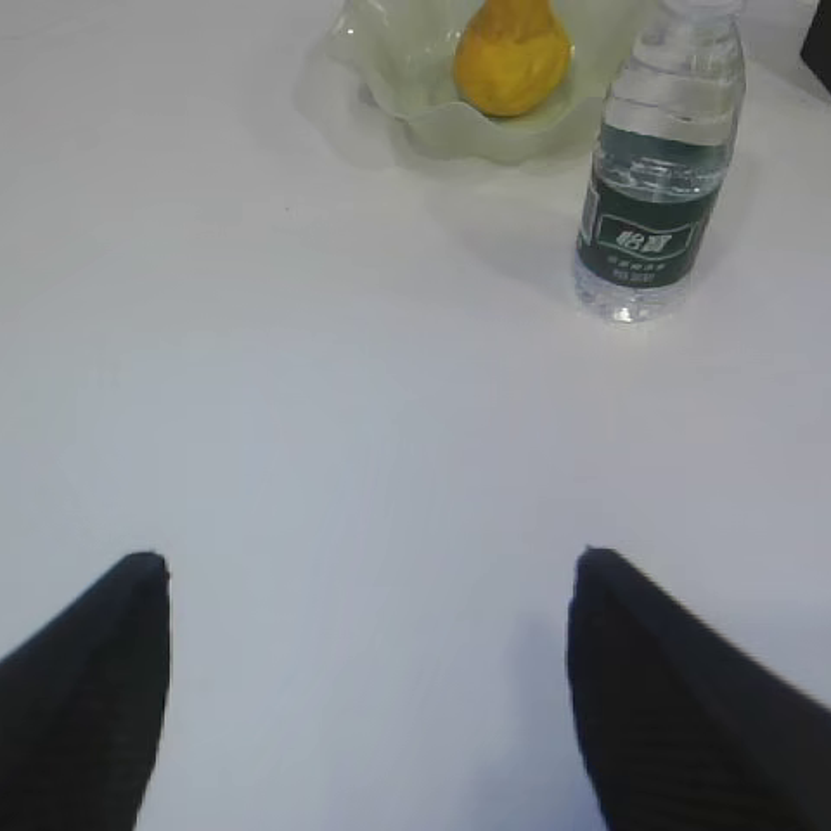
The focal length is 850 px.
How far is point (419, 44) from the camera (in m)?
0.595
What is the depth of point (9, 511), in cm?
39.5
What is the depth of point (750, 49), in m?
0.591
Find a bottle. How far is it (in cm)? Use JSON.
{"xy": [677, 90], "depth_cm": 35.7}
